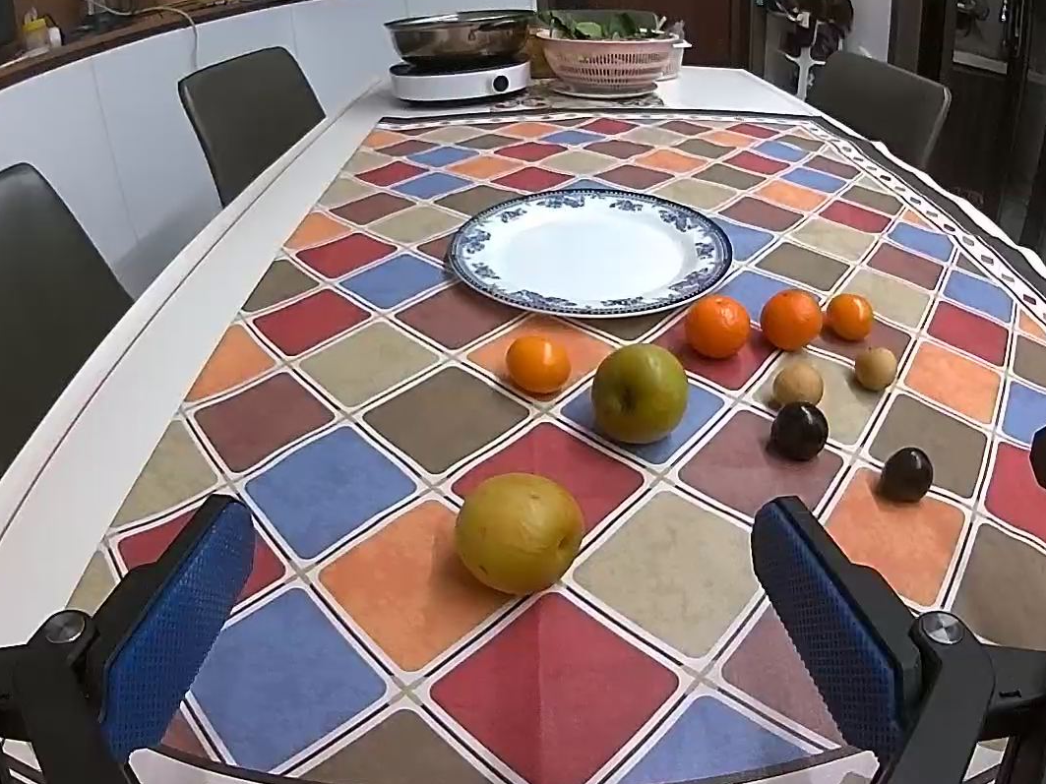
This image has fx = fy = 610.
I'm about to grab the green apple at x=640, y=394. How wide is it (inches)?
1.8 inches
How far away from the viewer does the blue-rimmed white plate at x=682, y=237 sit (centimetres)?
47.5 centimetres
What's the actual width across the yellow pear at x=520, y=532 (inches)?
1.8 inches
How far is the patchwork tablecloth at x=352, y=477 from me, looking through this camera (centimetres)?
28.7 centimetres
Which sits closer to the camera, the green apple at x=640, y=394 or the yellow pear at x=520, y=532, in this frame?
the yellow pear
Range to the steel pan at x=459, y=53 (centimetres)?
92.0 centimetres
